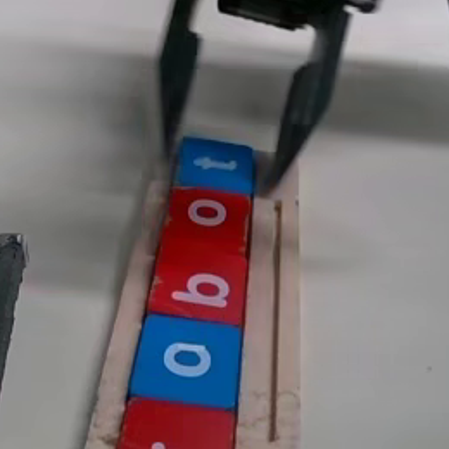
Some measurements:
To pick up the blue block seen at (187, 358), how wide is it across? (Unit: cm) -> 3.3 centimeters.
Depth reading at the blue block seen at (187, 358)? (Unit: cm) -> 22.1 centimeters.
